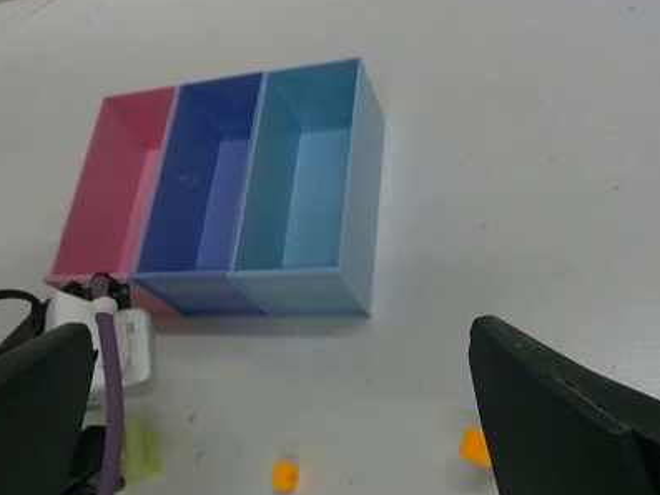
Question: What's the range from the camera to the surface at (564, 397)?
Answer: approximately 9.7cm

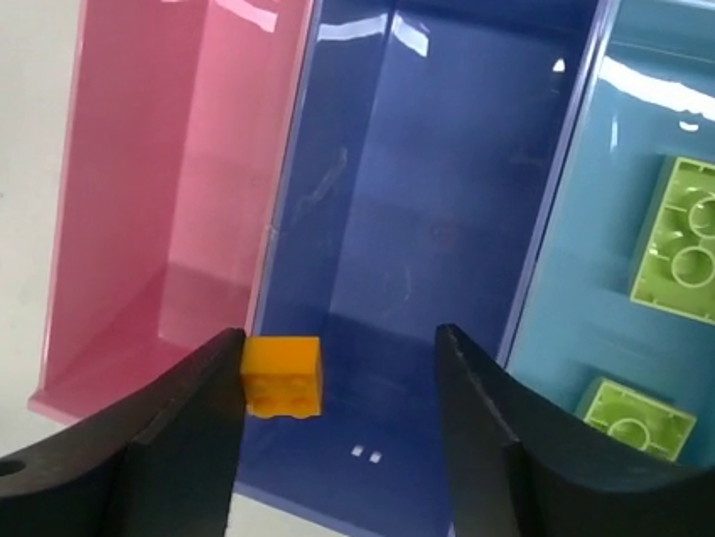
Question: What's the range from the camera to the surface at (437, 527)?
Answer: approximately 20.6cm

